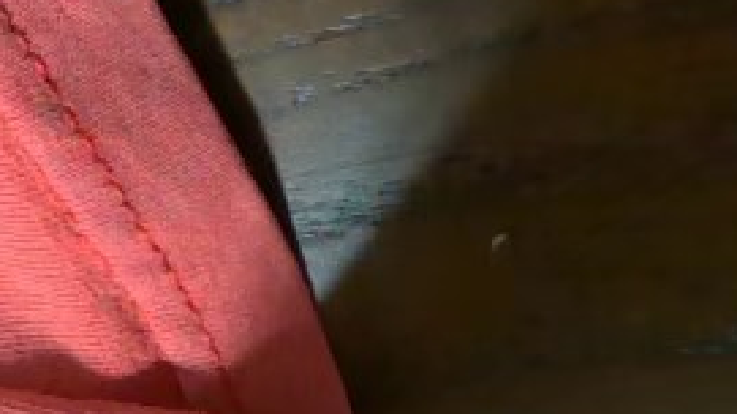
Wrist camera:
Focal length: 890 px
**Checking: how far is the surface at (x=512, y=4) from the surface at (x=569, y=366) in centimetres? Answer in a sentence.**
The vector from the surface at (x=512, y=4) to the surface at (x=569, y=366) has a length of 3.4 centimetres.

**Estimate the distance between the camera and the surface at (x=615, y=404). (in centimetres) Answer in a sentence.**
Along the camera's viewing axis, the surface at (x=615, y=404) is 8.8 centimetres out.

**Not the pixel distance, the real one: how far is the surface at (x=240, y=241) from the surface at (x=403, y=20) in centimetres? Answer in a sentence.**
From the surface at (x=240, y=241) to the surface at (x=403, y=20) it is 2.7 centimetres.

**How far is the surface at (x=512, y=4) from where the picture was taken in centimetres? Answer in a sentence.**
Along the camera's viewing axis, the surface at (x=512, y=4) is 7.7 centimetres out.

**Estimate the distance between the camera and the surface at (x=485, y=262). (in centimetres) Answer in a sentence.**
From the viewpoint of this photo, the surface at (x=485, y=262) is 8.6 centimetres away.

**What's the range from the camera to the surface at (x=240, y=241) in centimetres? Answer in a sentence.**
The estimated depth of the surface at (x=240, y=241) from the camera is 9.0 centimetres.

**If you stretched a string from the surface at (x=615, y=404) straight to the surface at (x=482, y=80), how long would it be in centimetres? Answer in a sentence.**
The surface at (x=615, y=404) and the surface at (x=482, y=80) are 3.3 centimetres apart.

